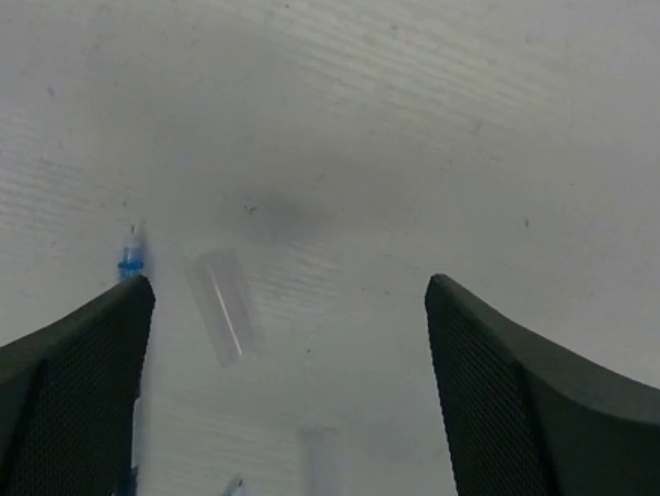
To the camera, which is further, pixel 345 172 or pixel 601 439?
pixel 345 172

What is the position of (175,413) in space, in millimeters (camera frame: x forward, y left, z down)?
(229, 60, 64)

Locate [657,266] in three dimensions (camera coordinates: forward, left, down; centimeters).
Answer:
(23.5, -13.0, 0.7)

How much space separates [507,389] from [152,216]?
14.8 cm

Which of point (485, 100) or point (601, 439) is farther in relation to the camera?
point (485, 100)

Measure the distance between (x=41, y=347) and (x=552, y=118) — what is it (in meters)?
0.185

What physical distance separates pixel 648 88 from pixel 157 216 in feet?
0.605

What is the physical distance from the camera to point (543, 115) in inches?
8.37

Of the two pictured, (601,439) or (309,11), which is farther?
(309,11)

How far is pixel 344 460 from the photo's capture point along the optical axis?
243 mm

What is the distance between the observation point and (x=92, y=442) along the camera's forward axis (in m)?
0.112

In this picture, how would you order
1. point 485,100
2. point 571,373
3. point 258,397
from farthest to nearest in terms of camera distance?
point 258,397, point 485,100, point 571,373

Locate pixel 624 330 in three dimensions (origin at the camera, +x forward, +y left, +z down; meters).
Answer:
(0.242, -0.119, 0.033)

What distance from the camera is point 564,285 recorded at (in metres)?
0.233

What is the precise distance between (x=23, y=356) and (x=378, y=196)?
14.2 cm

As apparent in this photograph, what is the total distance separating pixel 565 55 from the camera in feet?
0.680

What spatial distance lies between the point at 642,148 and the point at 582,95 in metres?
0.032

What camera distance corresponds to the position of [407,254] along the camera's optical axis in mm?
222

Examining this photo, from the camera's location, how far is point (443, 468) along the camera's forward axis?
25.0 cm

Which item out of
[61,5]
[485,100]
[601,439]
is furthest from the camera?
[485,100]

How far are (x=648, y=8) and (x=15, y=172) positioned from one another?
0.229 meters

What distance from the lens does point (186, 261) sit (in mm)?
212

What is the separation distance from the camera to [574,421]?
72 millimetres
